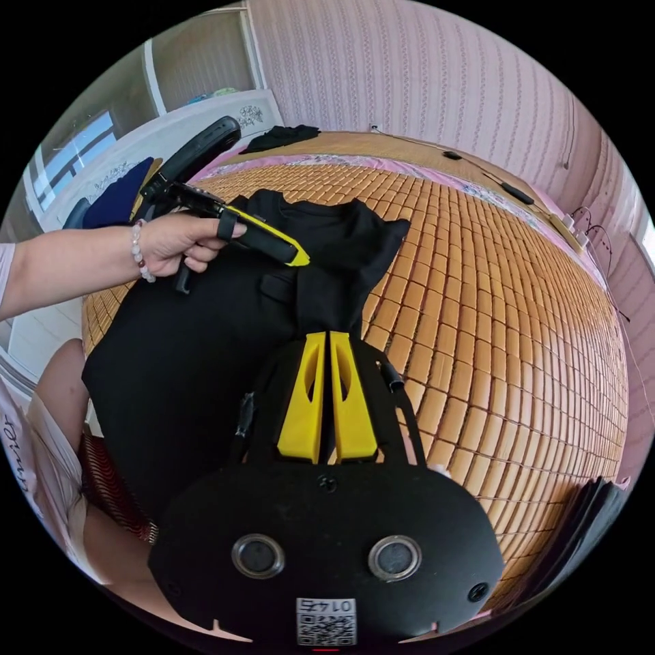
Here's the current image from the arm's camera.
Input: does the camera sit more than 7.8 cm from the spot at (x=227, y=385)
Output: Yes.
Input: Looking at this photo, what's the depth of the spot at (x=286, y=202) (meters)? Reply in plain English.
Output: From where the picture was taken, the spot at (x=286, y=202) is about 0.321 m away.
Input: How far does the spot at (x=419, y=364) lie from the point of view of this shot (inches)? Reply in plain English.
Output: The distance between the lens and the spot at (x=419, y=364) is 6.6 in.
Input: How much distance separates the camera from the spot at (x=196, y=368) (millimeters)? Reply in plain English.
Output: The depth of the spot at (x=196, y=368) is 185 mm.
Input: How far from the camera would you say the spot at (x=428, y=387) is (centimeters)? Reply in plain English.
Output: The spot at (x=428, y=387) sits 15.6 cm from the camera.
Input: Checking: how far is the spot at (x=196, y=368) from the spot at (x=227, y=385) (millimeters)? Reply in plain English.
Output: The estimated distance from the spot at (x=227, y=385) to the spot at (x=196, y=368) is 51 mm.
